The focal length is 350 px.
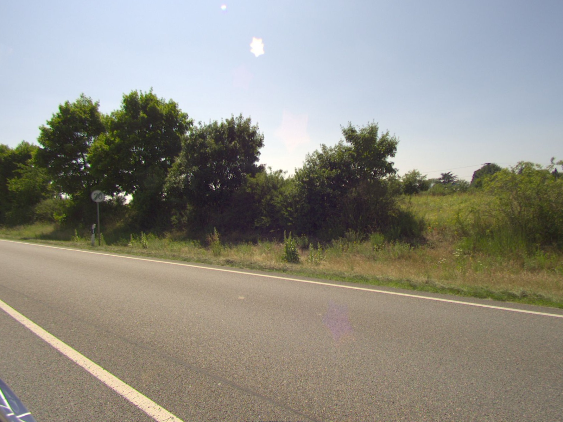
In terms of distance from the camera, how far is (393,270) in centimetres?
888

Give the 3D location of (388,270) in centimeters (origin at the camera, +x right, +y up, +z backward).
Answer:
(271, -146, -894)

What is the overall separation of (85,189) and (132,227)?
749 cm

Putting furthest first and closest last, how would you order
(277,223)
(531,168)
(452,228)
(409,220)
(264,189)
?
(264,189)
(277,223)
(409,220)
(452,228)
(531,168)

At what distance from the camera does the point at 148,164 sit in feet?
74.4

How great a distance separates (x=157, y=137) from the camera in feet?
78.1

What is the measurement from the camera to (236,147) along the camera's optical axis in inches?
714

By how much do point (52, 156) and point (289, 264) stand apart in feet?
82.0

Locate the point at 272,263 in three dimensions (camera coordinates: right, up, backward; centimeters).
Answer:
(-26, -139, -957)

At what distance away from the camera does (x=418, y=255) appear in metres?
10.6

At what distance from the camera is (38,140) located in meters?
27.1

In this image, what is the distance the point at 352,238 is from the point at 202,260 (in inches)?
211

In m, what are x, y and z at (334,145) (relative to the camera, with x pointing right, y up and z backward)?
(2.32, 2.81, -15.38)

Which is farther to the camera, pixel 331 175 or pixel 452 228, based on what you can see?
pixel 331 175

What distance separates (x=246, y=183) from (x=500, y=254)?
13.4 metres

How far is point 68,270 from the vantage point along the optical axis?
31.0 ft

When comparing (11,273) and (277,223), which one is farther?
(277,223)

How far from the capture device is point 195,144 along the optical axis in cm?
1916

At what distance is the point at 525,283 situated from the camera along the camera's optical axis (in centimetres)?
725

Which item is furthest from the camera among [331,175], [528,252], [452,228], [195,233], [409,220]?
[195,233]

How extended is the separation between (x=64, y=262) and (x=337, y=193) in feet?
33.0

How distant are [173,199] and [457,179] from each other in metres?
61.1
